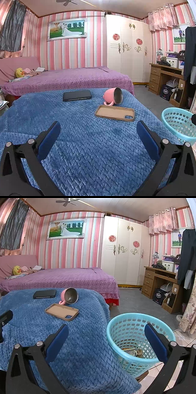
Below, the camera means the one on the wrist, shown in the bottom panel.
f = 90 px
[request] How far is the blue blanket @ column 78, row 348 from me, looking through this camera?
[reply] 21.0 cm.
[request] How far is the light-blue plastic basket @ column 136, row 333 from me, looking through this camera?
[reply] 39.2 cm.
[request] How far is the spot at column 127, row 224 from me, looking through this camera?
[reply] 206.0 cm.
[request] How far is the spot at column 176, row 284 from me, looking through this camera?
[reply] 117.1 cm.
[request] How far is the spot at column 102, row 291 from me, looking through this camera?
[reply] 119.9 cm.
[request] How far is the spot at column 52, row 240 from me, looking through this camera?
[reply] 247.3 cm.
